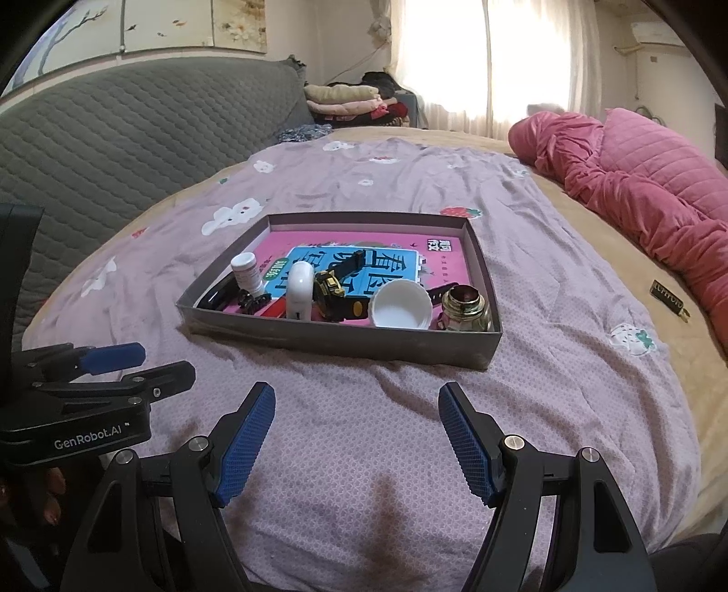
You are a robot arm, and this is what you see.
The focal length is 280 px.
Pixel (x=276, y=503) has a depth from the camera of 14.2 centimetres.
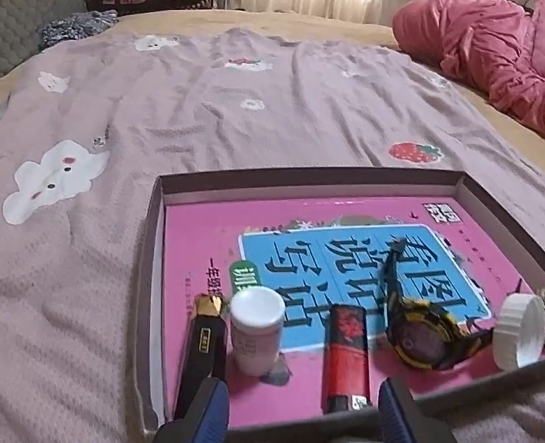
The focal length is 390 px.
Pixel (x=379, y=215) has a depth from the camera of 34.1 centimetres.
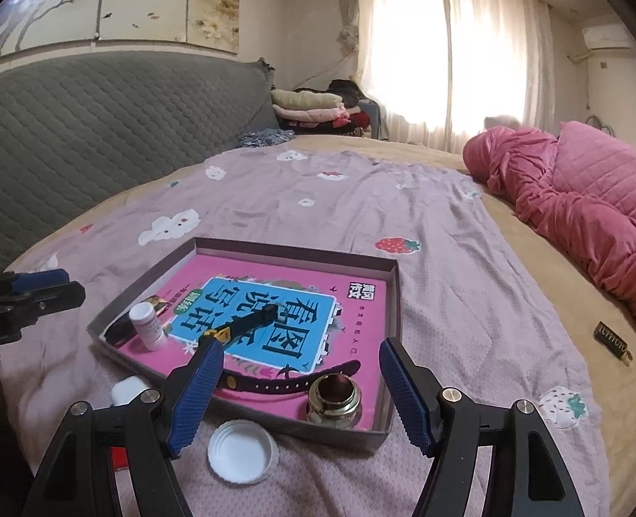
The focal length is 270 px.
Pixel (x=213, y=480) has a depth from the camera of 13.4 centimetres.
